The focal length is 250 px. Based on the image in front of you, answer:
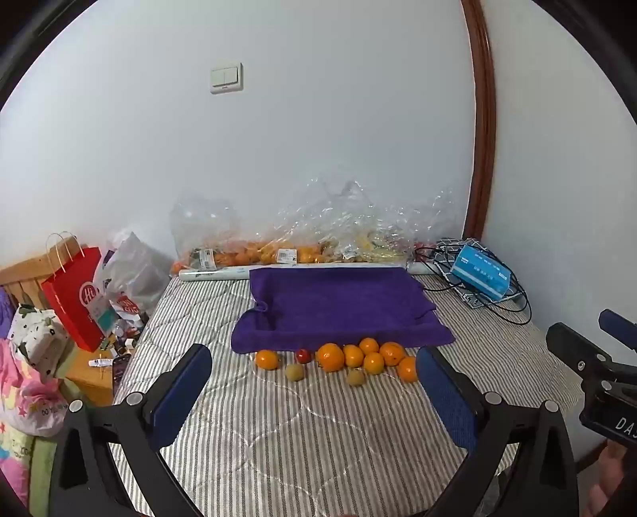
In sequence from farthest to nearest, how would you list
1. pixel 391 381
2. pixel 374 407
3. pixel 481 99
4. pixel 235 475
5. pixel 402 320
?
pixel 481 99, pixel 402 320, pixel 391 381, pixel 374 407, pixel 235 475

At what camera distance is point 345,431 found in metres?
0.273

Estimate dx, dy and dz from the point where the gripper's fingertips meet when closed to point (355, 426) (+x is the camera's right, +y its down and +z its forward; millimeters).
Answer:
(55, 166, 149)

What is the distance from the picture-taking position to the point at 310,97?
0.516m

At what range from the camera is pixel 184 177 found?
0.575 metres

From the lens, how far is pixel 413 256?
1.910ft

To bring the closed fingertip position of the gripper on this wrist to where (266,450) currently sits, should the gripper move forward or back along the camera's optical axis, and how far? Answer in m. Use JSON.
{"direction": "forward", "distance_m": 0.116}

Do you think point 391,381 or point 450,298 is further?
point 450,298

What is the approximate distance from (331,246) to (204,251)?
0.322m

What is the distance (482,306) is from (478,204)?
0.419 meters

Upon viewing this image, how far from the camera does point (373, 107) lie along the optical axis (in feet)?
1.783

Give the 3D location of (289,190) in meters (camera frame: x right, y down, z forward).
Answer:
(-0.070, -0.235, 0.641)

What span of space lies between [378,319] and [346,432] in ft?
0.767

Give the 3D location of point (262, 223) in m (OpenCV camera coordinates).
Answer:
(-0.145, -0.147, 0.663)

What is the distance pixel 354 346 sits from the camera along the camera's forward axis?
37.3cm

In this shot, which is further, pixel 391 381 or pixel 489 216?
pixel 489 216

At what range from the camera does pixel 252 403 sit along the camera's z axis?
306 mm

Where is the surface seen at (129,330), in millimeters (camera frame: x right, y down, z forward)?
(-589, 173, 604)

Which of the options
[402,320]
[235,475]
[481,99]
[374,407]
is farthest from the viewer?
[481,99]

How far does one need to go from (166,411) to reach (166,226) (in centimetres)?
72.7

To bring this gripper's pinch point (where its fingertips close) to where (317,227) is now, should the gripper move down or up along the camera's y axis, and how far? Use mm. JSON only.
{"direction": "up", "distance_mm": 163}

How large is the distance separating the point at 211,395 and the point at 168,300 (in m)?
0.296

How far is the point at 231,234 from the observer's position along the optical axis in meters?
0.584

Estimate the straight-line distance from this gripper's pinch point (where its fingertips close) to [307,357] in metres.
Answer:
0.260

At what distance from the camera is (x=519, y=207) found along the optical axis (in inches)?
20.41

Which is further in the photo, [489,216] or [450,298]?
[489,216]

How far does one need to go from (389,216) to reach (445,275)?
0.708ft
